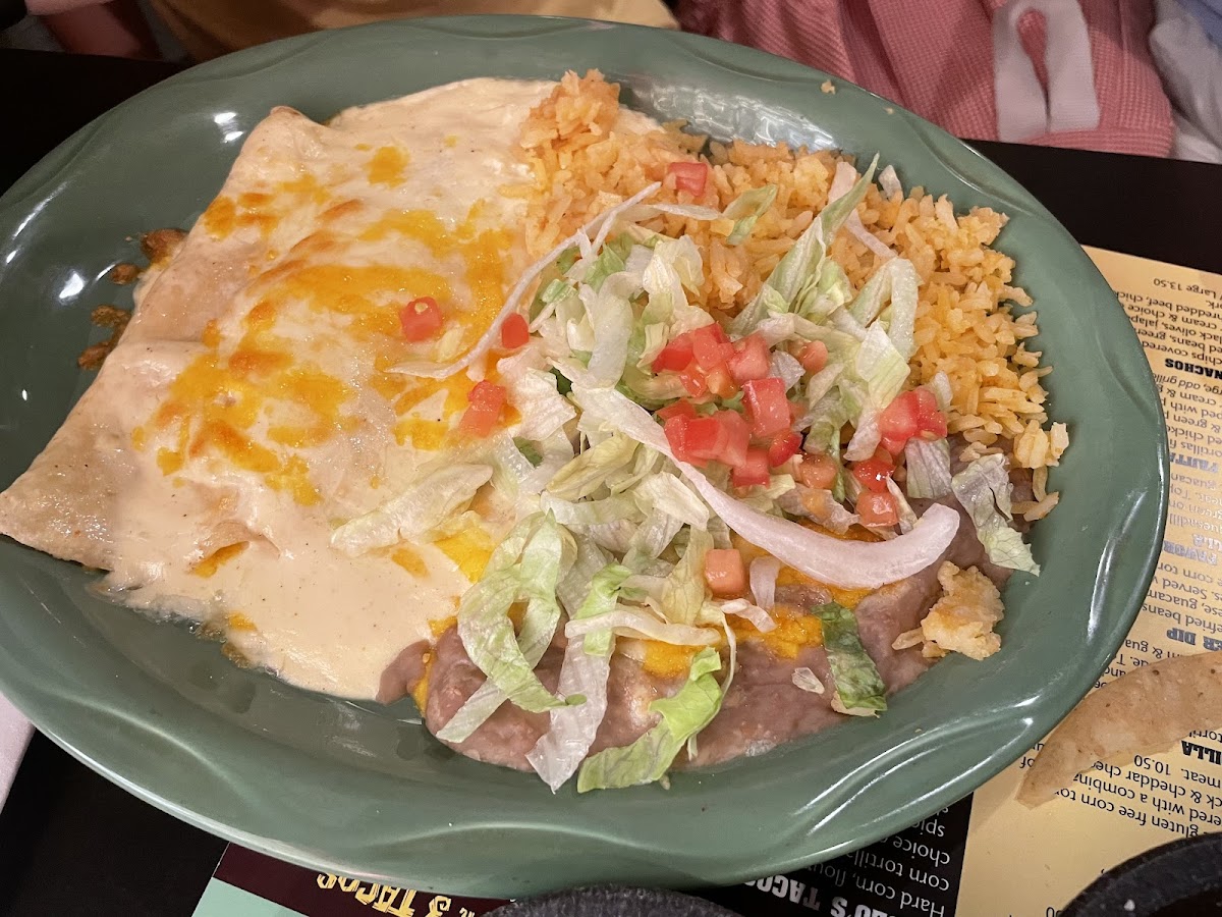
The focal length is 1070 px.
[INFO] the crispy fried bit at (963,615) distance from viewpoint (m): 0.274
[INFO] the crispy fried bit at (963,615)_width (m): 0.022
